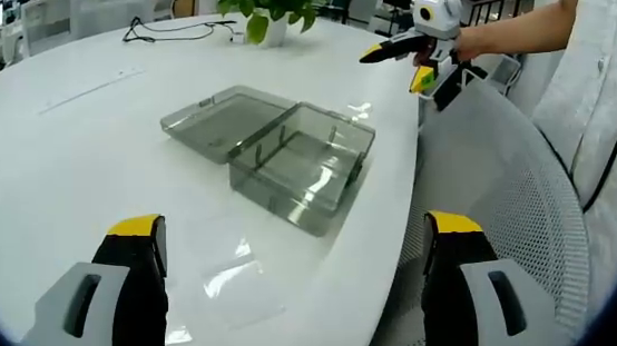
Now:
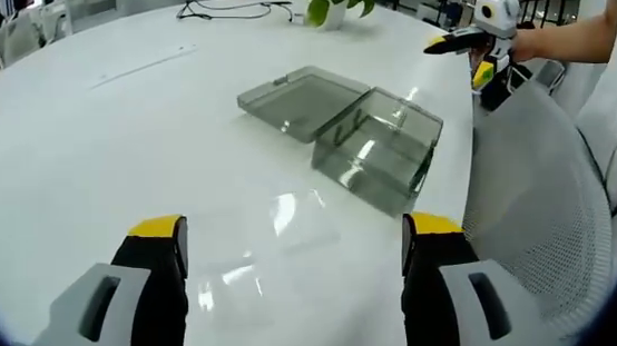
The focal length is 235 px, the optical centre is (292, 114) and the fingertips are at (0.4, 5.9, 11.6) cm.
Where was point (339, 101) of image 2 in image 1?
[262, 119]
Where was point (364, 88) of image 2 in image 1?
[290, 104]
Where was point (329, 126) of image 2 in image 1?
[245, 145]
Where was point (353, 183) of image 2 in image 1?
[275, 202]
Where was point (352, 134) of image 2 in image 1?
[277, 151]
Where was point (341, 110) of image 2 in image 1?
[259, 129]
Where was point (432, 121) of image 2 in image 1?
[364, 132]
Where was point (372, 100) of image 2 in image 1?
[299, 116]
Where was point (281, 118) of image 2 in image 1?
[199, 140]
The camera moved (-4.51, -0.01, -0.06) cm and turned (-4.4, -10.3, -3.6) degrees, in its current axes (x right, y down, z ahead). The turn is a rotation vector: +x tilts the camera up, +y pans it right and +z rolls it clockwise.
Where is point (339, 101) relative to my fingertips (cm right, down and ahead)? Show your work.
Match in image 1: (262, 119)
Lens distortion: small
Corrected for the turn = (262, 119) rotated by (4.4, 10.3, 3.6) degrees = (305, 100)
Disparity in x = 305 - 339 = -34 px
Pixels from centre = 305 - 292 = 13 px
Depth = (focal length * move right - pixels from centre * move ahead) / disparity = (235 * (-4.51) - 13 * (-0.06)) / (-34) = (-1059.85 - (-0.78)) / (-34) = -1059.07 / (-34) = 31.1 cm
Right of the camera = (x - centre x) * depth / focal length = (339 - 292) * 31.1 / 235 = 6.2 cm
Down from the camera = (y - centre y) * depth / focal length = (101 - 114) * 31.1 / 235 = -1.7 cm
From the fingertips = (right, down, depth) - fingertips = (6.2, -1.7, 31.1) - (0.4, 5.9, 11.6) = (5.8, -7.6, 19.5) cm
Between the fingers? no
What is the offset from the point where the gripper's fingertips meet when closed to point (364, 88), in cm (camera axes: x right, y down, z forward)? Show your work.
Match in image 1: (290, 104)
Lens distortion: too large to triangulate
Depth ≈ 34.0 cm
Right of the camera ≈ 10.9 cm
Down from the camera ≈ -3.9 cm
From the fingertips = (right, down, depth) - fingertips = (10.9, -3.9, 34.0) - (0.4, 5.9, 11.6) = (10.5, -9.8, 22.4) cm
Between the fingers? no
